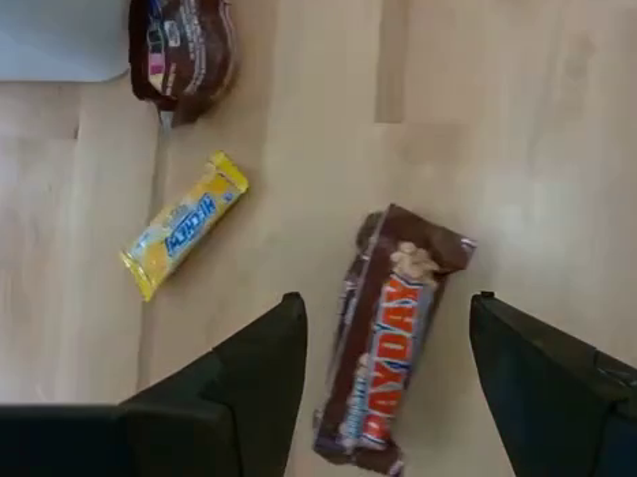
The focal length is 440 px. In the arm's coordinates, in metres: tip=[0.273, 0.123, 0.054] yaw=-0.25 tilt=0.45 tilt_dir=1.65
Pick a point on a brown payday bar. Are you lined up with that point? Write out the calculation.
Brown payday bar: at (385, 344)
Spot straight below the gripper: (399, 302)
Offset right in the image ~ -0.005 m
Offset up in the image ~ -0.014 m
Image right, in the arm's axes = (cos(yaw), sin(yaw)) = (cos(-0.25), sin(-0.25)) = (0.969, -0.247)
Image up, in the arm's axes = (-sin(yaw), cos(yaw)) = (0.247, 0.969)
Move = offset right * image right + offset up * image up = -0.005 * (0.969, -0.247) + (-0.014) * (0.247, 0.969) = (-0.008, -0.012) m
Goal = tip + move = (0.273, 0.123) + (-0.008, -0.012) = (0.265, 0.111) m
Distance to move = sqrt((-0.008)**2 + (-0.012)**2) = 0.014 m
Lined up (within 0.02 m)? 0.014 < 0.02, so yes
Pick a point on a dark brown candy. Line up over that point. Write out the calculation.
Dark brown candy: at (183, 48)
Spot straight below the gripper: (399, 302)
Offset right in the image ~ -0.078 m
Offset up in the image ~ 0.094 m
Image right, in the arm's axes = (cos(yaw), sin(yaw)) = (cos(-0.25), sin(-0.25)) = (0.969, -0.247)
Image up, in the arm's axes = (-sin(yaw), cos(yaw)) = (0.247, 0.969)
Move = offset right * image right + offset up * image up = -0.078 * (0.969, -0.247) + 0.094 * (0.247, 0.969) = (-0.052, 0.110) m
Goal = tip + move = (0.273, 0.123) + (-0.052, 0.110) = (0.221, 0.233) m
Distance to move = sqrt((-0.052)**2 + 0.110**2) = 0.122 m
Lined up to begin with (within 0.02 m)? 0.122 >= 0.02, so no
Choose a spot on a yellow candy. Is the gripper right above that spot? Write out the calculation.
Yellow candy: at (183, 225)
Spot straight below the gripper: (399, 302)
Offset right in the image ~ -0.085 m
Offset up in the image ~ 0.029 m
Image right, in the arm's axes = (cos(yaw), sin(yaw)) = (cos(-0.25), sin(-0.25)) = (0.969, -0.247)
Image up, in the arm's axes = (-sin(yaw), cos(yaw)) = (0.247, 0.969)
Move = offset right * image right + offset up * image up = -0.085 * (0.969, -0.247) + 0.029 * (0.247, 0.969) = (-0.075, 0.049) m
Goal = tip + move = (0.273, 0.123) + (-0.075, 0.049) = (0.198, 0.172) m
Distance to move = sqrt((-0.075)**2 + 0.049**2) = 0.090 m
Lined up (within 0.02 m)? 0.090 >= 0.02, so no
